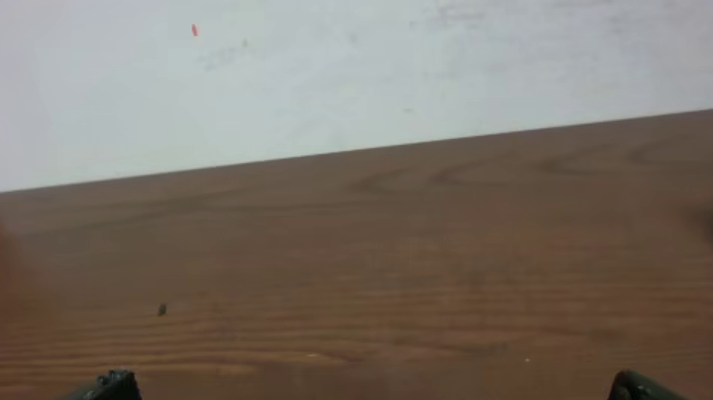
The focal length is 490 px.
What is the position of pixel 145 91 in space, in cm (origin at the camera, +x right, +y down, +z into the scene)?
(-24.7, -12.7, 58.4)

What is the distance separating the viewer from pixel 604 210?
1.416ft

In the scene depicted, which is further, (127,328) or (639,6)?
(639,6)

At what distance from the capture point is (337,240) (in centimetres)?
45.0

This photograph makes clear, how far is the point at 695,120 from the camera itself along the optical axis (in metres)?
0.567

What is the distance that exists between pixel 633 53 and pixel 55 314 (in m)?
0.633

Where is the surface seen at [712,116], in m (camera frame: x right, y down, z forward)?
(0.418, -0.097, 0.569)

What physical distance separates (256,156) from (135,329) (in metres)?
0.292

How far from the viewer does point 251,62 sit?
562 mm

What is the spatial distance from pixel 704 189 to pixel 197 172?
1.823 feet

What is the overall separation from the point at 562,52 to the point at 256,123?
1.180 ft

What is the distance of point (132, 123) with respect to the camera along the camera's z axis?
1.984ft

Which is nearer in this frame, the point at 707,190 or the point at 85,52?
the point at 707,190

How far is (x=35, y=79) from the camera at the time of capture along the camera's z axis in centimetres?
58.1

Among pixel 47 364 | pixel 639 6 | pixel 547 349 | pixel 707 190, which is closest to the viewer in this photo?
pixel 547 349

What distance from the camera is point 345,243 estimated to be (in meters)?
0.446

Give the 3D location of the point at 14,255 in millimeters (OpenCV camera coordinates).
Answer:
(-357, 59, 511)

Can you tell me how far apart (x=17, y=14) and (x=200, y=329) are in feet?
1.400

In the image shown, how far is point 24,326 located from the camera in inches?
15.89

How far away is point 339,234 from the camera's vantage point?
460mm

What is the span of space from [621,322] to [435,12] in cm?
36.1

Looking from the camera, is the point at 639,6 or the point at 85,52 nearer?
the point at 639,6

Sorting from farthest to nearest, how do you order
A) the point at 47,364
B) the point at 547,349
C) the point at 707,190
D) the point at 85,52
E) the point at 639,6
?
the point at 85,52, the point at 639,6, the point at 707,190, the point at 47,364, the point at 547,349
